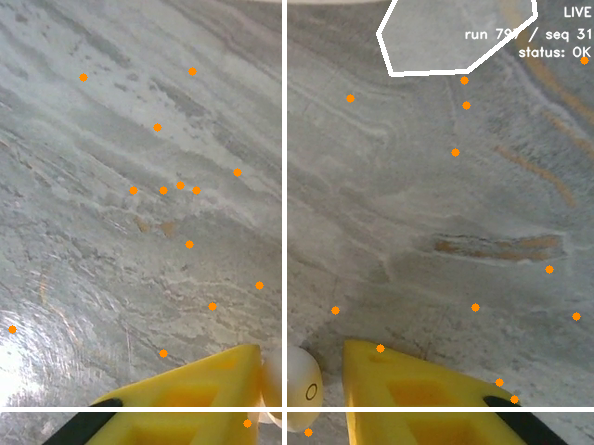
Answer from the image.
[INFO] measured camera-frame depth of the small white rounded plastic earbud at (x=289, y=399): 86 mm
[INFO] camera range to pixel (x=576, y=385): 81 mm
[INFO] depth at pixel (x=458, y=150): 70 mm
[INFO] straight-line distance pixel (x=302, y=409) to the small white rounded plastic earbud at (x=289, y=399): 4 mm
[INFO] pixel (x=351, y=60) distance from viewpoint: 69 mm
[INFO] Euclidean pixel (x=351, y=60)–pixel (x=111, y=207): 71 mm
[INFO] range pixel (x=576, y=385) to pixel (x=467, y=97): 69 mm
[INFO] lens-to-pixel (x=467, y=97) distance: 66 mm
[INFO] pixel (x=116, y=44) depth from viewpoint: 79 mm
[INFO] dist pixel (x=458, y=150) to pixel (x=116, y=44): 76 mm
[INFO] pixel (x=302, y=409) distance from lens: 86 mm
